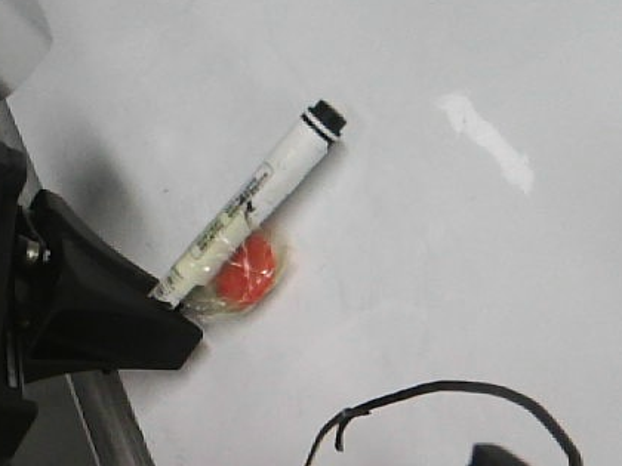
- the marker measured length: 10 centimetres
- the marker observed depth: 27 centimetres
